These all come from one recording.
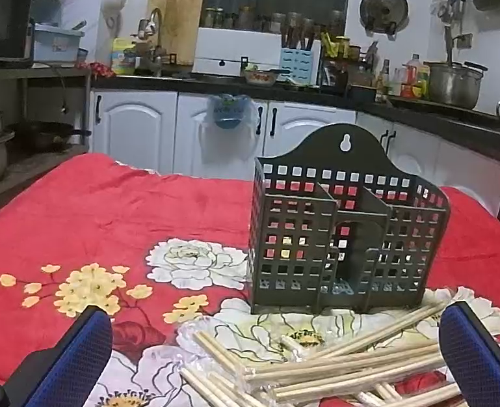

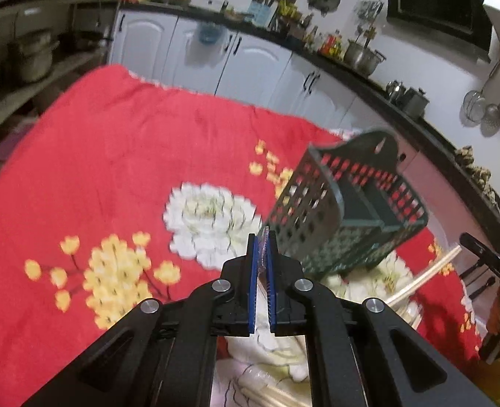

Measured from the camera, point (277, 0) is 1374 millimeters away.
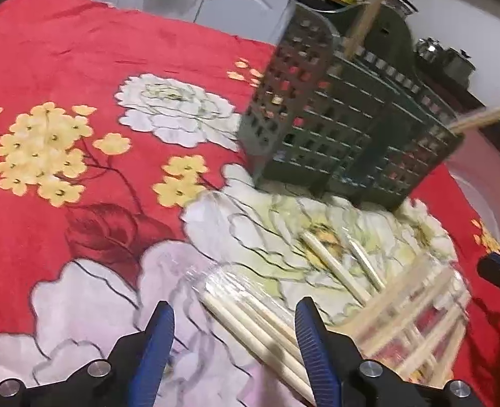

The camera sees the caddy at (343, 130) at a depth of 212 millimeters.
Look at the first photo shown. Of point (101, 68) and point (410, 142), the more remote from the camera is point (101, 68).
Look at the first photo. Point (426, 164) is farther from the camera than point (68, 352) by 987 millimeters.
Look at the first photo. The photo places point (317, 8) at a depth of 2220 millimeters.
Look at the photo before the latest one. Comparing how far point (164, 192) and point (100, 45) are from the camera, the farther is point (100, 45).
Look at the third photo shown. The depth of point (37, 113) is 173 millimeters.
